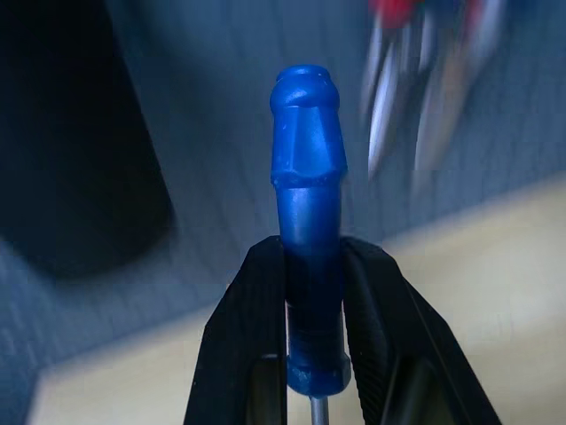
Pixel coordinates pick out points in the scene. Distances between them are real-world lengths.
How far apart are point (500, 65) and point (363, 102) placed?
0.096 meters

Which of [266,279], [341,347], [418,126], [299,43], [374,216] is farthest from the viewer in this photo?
[374,216]

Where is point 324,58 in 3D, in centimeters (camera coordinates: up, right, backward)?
(8.9, 2.4, -20.1)

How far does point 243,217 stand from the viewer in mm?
254

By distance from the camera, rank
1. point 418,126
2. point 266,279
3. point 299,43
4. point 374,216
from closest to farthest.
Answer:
point 266,279 < point 299,43 < point 418,126 < point 374,216

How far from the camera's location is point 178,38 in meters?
0.179

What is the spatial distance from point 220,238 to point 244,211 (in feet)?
0.097

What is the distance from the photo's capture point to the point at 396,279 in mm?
73

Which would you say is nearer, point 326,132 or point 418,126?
point 326,132

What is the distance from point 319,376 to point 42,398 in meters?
0.342

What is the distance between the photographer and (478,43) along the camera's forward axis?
21.4 centimetres

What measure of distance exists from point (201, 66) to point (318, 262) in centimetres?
14.6

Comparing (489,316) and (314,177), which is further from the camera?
(489,316)

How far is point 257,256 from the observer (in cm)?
8.3

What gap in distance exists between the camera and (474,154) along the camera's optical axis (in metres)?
0.263

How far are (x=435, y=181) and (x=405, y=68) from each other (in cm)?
9.6

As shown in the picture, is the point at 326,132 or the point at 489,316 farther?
the point at 489,316

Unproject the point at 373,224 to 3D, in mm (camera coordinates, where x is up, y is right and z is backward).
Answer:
(-10, 74, -285)

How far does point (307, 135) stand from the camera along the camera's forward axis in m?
0.088

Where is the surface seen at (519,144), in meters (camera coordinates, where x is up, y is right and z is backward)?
(0.053, 0.184, -0.267)

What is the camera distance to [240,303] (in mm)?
68

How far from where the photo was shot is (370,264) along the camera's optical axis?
78mm

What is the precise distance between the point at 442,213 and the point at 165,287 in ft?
0.779
